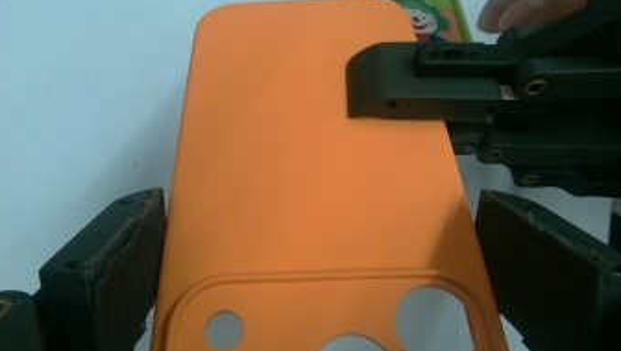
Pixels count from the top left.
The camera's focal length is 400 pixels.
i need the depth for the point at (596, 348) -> Approximately 6.3 cm.
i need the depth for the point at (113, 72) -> Approximately 23.2 cm.
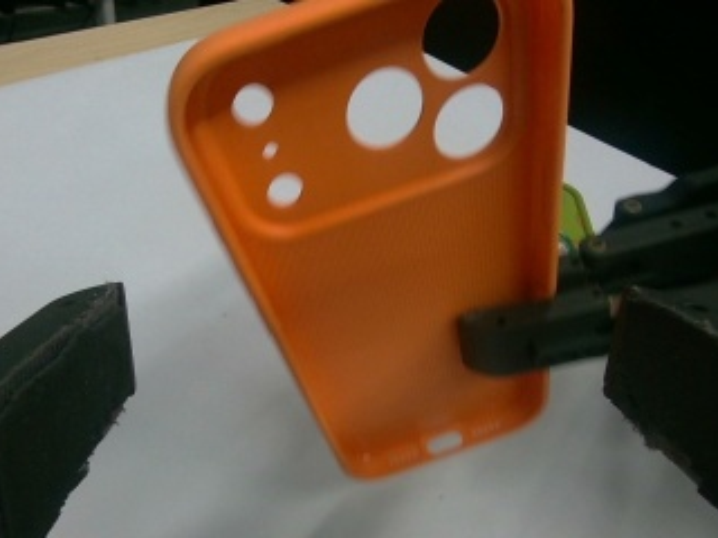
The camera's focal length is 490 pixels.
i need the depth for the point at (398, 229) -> Approximately 11.8 cm.
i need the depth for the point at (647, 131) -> Approximately 82.5 cm.
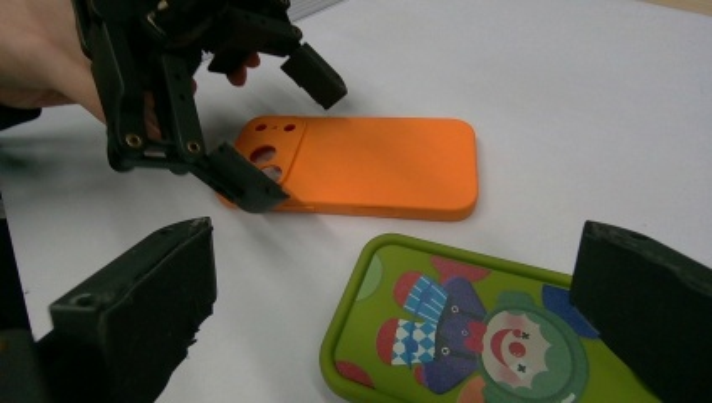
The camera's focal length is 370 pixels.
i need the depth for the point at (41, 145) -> Approximately 28.7 cm.
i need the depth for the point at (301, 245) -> Approximately 19.5 cm.
